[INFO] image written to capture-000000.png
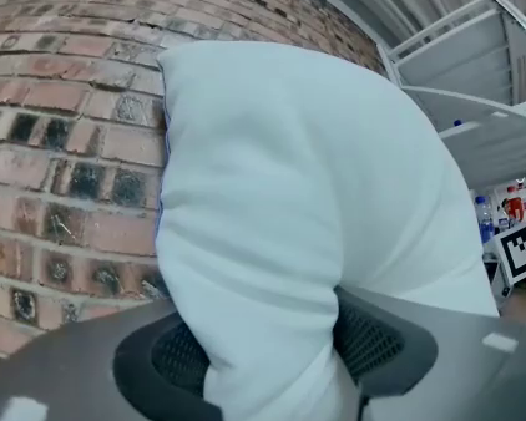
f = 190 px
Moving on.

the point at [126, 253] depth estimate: 22 cm
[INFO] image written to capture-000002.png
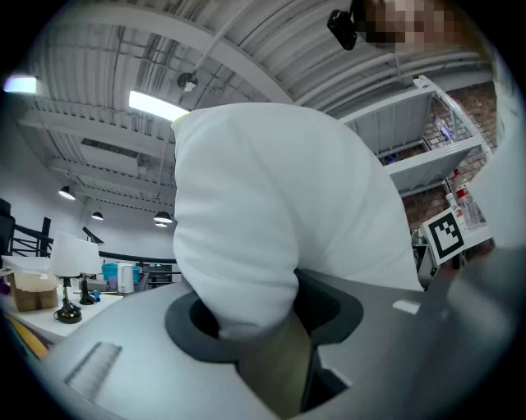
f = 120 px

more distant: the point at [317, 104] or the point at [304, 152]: The point at [317, 104]
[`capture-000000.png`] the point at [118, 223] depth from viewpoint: 22 cm
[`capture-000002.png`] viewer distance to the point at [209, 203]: 6 cm
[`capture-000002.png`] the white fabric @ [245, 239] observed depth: 6 cm
